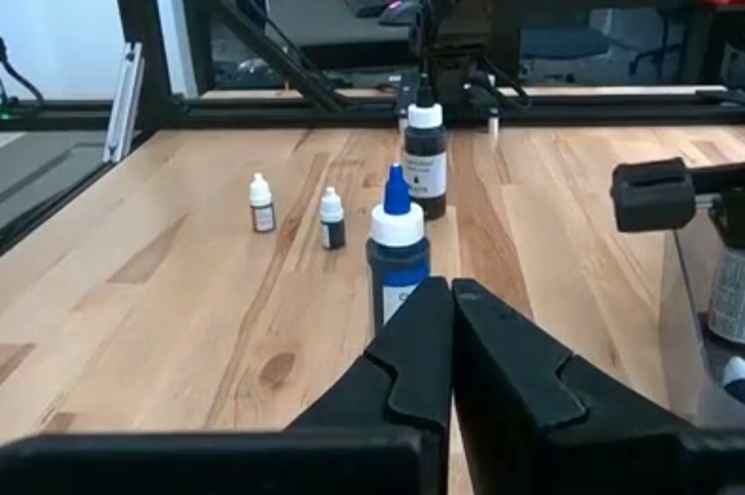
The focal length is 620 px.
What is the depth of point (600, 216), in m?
0.520
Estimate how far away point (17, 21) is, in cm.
315.6
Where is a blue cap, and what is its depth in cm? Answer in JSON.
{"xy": [396, 204], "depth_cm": 31.3}
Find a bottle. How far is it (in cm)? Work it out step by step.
Position in the image: (396, 248)
Opposite edges: (366, 250), (429, 244)
Span in the image = √((429 - 366)² + (250 - 244)²) = 63 px
Actual span ≈ 3.2 cm
Depth = focal length · actual span / span in the image = 620 · 3.2 / 63 = 31.5 cm
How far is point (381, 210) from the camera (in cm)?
31.9
